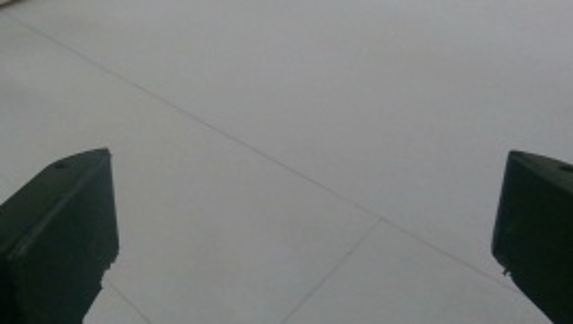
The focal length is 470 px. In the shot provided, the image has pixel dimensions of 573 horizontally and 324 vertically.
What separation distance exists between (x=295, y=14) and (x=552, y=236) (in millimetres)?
299

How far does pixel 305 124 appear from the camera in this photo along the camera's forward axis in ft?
0.814

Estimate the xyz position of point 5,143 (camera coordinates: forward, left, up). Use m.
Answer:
(0.241, 0.150, 0.010)

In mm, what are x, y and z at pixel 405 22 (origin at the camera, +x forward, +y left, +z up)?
(336, -84, 99)

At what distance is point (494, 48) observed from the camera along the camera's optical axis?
1.001 ft

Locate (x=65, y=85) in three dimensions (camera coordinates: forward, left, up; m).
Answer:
(0.283, 0.137, 0.048)

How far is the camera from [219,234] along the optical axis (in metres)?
0.193

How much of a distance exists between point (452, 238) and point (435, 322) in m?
0.040

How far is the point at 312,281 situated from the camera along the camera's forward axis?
0.175m

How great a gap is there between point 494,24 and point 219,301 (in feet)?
0.897

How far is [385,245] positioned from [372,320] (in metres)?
0.034

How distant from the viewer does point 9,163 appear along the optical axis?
0.229m

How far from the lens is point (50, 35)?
337mm

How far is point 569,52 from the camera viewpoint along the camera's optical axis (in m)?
0.298

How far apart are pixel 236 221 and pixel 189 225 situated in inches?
0.79

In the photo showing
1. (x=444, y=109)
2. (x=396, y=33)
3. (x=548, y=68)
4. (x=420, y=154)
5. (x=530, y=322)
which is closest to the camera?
(x=530, y=322)

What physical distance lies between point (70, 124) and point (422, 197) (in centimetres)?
18.8

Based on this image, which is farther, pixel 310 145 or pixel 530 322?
pixel 310 145

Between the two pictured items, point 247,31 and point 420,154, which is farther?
point 247,31

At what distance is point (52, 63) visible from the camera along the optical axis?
0.305 metres

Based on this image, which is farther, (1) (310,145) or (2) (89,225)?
(1) (310,145)

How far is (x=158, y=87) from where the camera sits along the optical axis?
28.0cm

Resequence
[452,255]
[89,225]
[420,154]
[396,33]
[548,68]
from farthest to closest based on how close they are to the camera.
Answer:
[396,33], [548,68], [420,154], [452,255], [89,225]
